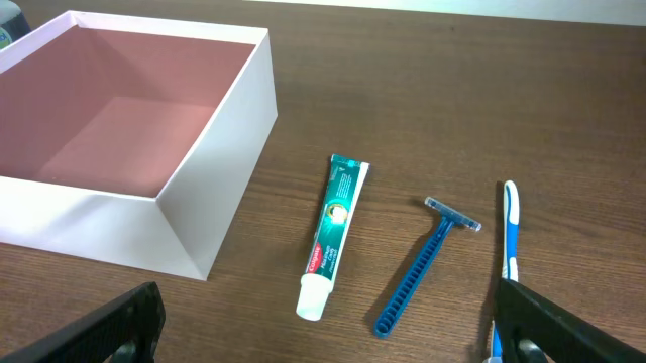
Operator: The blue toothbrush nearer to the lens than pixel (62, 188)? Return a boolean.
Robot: false
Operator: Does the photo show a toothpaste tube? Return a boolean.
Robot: true
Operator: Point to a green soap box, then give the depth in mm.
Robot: not in this picture
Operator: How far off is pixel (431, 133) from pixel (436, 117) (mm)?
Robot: about 29 millimeters
